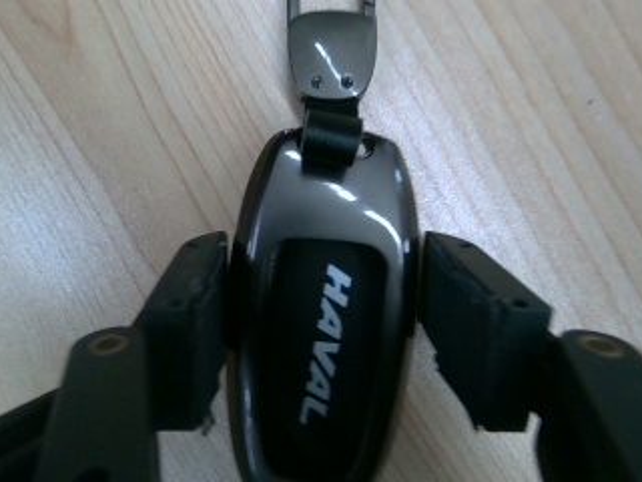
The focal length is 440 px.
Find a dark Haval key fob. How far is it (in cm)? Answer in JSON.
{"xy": [326, 246], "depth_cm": 7.8}
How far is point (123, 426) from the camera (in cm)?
5.1
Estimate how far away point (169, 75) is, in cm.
11.0
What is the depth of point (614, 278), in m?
0.107
